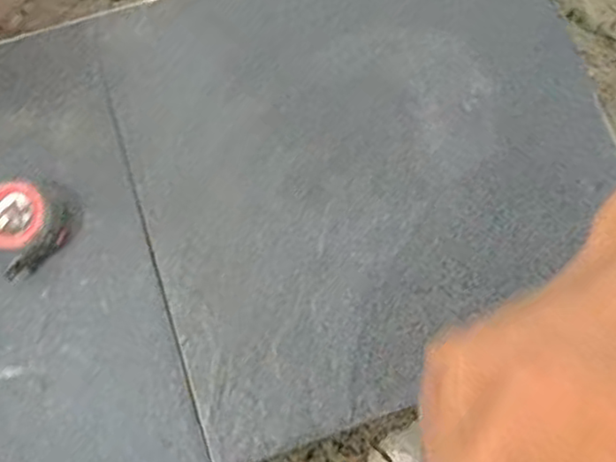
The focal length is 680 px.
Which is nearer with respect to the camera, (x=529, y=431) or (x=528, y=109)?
(x=529, y=431)

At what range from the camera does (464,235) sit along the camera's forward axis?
54.9cm

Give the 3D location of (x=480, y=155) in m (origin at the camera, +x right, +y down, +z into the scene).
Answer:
(0.145, -0.065, 0.567)

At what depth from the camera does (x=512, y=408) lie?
151mm

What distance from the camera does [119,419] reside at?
1.687 ft

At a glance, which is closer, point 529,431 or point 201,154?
point 529,431

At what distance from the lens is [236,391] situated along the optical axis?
1.705 ft

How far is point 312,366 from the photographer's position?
52.3cm

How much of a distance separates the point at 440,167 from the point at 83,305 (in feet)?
1.014

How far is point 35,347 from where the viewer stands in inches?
20.59

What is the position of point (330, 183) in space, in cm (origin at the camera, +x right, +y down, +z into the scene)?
(1.8, -4.0, 55.6)

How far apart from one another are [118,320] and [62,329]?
0.043 metres

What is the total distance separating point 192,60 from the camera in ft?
1.900

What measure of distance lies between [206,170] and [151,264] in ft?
0.293

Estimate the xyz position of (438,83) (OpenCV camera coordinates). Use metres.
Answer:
(0.114, -0.129, 0.581)

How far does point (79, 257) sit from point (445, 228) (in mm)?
295

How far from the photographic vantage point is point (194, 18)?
59.2 centimetres

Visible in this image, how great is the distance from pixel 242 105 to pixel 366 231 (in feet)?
0.489

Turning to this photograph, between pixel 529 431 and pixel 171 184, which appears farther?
pixel 171 184

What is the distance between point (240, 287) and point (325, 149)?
134mm

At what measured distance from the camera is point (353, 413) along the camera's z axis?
514mm
